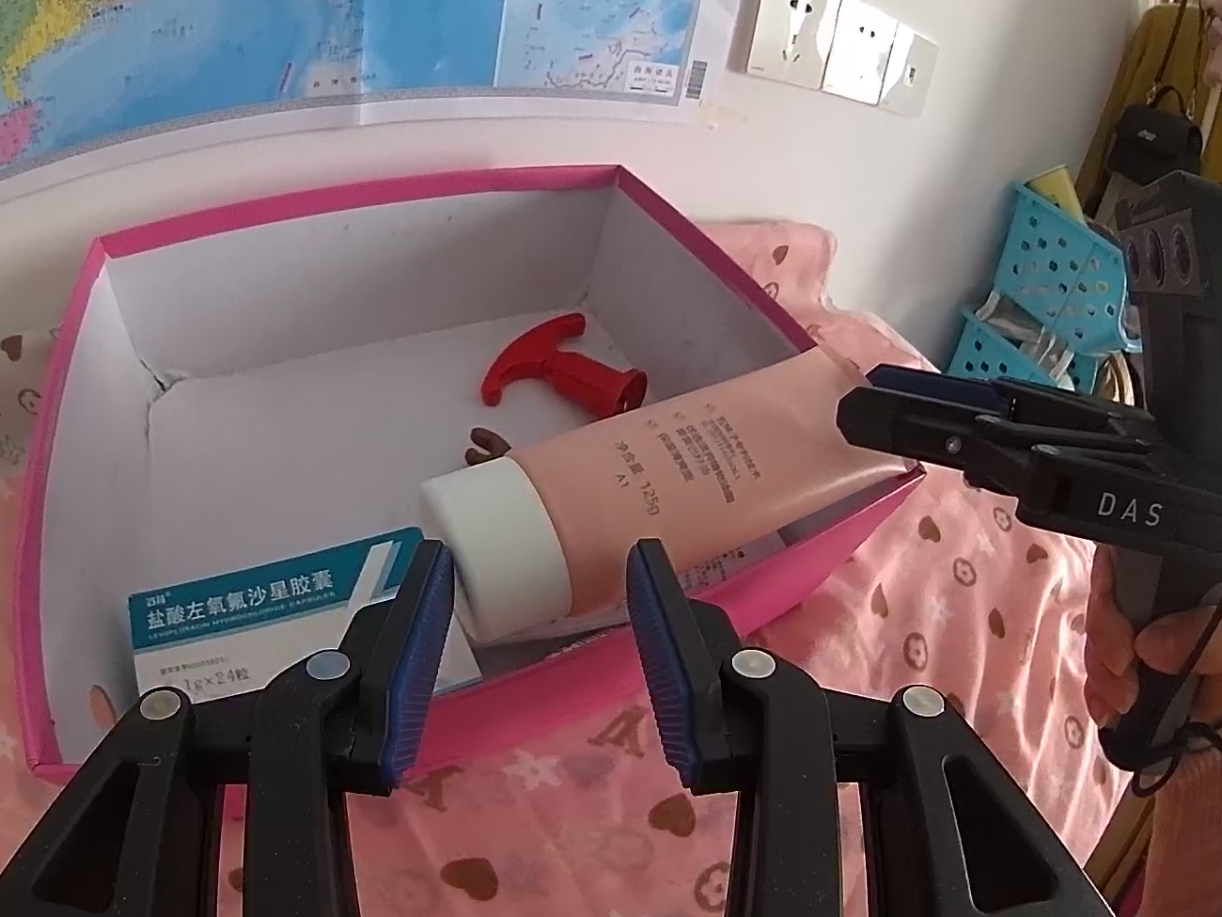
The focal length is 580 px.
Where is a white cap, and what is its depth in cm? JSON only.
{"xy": [485, 511], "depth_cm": 12.5}
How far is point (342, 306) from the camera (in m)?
0.307
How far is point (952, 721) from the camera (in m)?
0.056
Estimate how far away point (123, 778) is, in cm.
4.7
